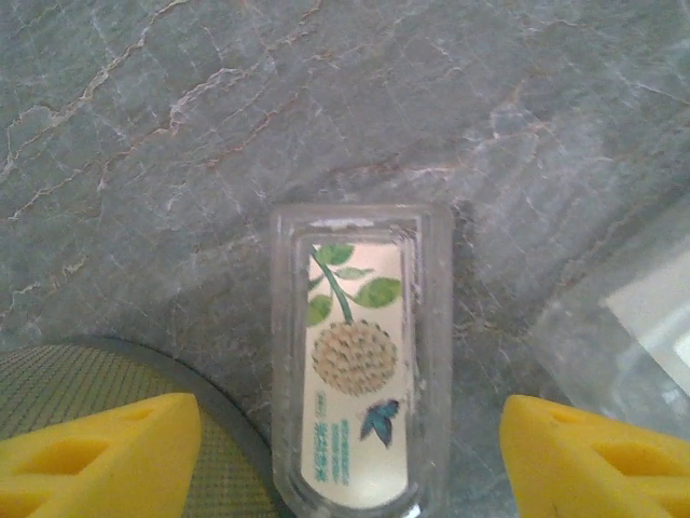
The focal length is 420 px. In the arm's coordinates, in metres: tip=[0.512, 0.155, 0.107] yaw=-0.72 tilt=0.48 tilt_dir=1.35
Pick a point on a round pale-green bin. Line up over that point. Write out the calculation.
Round pale-green bin: at (87, 378)
Going straight down, the gripper lands at: (373, 377)
Offset right in the picture ≈ -0.109 m
Offset up in the picture ≈ -0.013 m
Picture right, in the arm's axes = (cos(yaw), sin(yaw)) = (cos(-0.72), sin(-0.72)) = (0.752, -0.659)
Picture up, in the arm's axes = (-sin(yaw), cos(yaw)) = (0.659, 0.752)
Move = offset right * picture right + offset up * picture up = -0.109 * (0.752, -0.659) + (-0.013) * (0.659, 0.752) = (-0.091, 0.062) m
Target = tip + move = (0.512, 0.155) + (-0.091, 0.062) = (0.421, 0.217) m
Distance to move = sqrt((-0.091)^2 + 0.062^2) = 0.110 m
Lined up to begin with (within 0.02 m)? 0.110 >= 0.02, so no
